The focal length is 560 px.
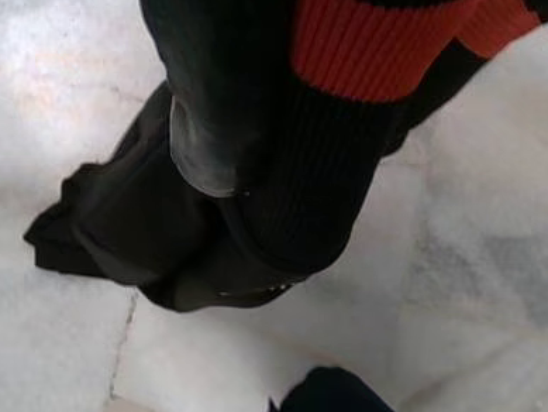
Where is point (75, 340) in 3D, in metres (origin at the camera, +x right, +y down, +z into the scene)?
(-0.194, 0.131, 0.540)

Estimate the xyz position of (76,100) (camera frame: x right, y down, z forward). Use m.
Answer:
(-0.199, -0.106, 0.564)

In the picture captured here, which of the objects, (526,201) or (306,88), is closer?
(306,88)

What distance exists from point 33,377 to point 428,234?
16.73 inches

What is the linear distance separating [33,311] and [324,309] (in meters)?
0.288

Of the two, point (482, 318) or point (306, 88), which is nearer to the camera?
point (306, 88)

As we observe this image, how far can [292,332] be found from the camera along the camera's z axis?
57.0cm

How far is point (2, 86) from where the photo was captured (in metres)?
0.554

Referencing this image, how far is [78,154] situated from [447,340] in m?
0.427

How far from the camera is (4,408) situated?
525 millimetres

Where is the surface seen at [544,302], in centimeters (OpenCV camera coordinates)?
(29.6, 10.6, 62.0)

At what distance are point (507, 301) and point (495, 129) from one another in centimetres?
18.8

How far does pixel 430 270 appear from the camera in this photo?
1.969 ft

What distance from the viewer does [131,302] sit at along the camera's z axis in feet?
1.806

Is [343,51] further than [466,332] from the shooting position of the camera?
No

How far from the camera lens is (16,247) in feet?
1.775

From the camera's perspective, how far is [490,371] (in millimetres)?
602

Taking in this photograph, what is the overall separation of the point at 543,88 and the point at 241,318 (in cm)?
42.2

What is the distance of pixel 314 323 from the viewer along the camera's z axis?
0.574m

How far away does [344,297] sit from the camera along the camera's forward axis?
1.908ft

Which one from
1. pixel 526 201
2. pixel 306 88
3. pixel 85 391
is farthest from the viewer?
pixel 526 201

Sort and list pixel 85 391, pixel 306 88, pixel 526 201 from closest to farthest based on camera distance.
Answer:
pixel 306 88
pixel 85 391
pixel 526 201

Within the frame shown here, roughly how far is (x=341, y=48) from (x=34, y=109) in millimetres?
557
